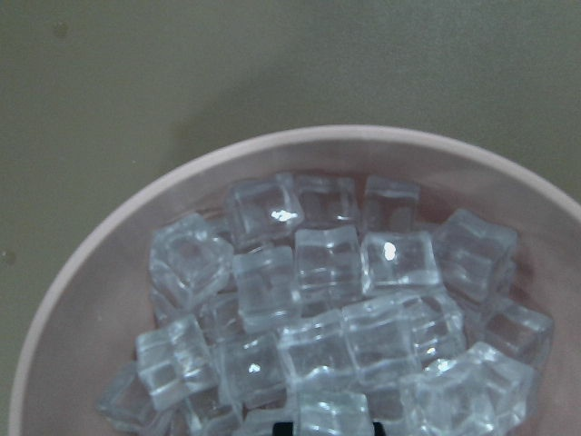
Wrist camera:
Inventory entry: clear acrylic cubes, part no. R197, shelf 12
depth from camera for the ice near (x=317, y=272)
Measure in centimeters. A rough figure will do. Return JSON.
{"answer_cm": 16}
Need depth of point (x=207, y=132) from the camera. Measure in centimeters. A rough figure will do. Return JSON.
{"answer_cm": 21}
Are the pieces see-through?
Yes, the pieces are see-through.
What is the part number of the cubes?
The part number is R197.
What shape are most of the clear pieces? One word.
Cubes
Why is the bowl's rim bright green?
The rim isn't green; it's a pale pink.
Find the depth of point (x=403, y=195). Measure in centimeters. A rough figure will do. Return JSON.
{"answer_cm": 15}
